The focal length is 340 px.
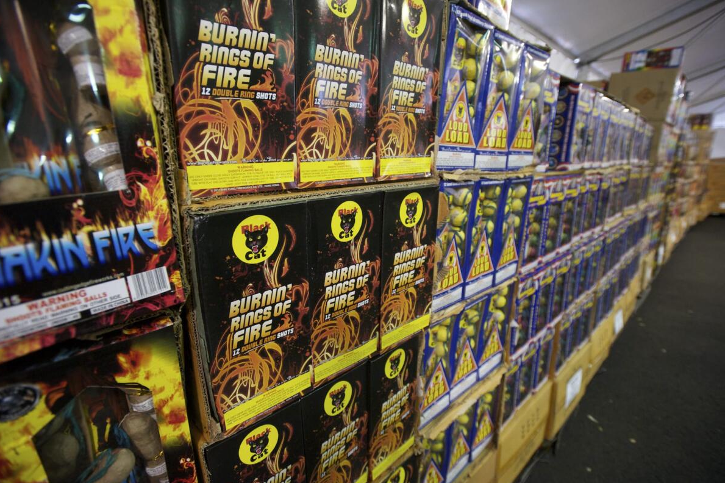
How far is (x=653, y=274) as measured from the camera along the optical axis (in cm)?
540

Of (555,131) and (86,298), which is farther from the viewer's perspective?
(555,131)

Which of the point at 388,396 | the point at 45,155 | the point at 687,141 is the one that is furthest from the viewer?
the point at 687,141

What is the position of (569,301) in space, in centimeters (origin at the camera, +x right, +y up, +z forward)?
(140, -41, 228)

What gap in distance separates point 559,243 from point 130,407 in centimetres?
208

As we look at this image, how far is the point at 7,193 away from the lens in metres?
0.38

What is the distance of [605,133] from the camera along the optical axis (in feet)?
7.26

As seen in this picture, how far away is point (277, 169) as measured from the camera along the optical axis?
0.65 metres

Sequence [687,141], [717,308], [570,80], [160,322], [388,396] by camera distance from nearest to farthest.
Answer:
[160,322]
[388,396]
[570,80]
[717,308]
[687,141]

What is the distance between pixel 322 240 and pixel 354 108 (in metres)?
0.30

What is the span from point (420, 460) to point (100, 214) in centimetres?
128

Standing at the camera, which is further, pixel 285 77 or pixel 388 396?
pixel 388 396

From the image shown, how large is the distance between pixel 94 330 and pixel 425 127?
85cm

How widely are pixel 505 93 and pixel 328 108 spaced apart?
0.84 metres

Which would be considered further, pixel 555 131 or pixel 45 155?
pixel 555 131

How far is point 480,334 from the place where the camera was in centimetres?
145

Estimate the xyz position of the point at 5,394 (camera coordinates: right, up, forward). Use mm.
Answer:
(-433, -186, 419)

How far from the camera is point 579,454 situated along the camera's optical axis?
2.29 meters

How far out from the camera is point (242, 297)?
0.63 metres

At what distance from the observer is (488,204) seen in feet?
4.19

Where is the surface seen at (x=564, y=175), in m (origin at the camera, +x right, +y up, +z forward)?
(1.06, 0.35, 1.76)

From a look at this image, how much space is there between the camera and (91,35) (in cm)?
41

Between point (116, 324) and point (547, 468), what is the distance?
2659 millimetres
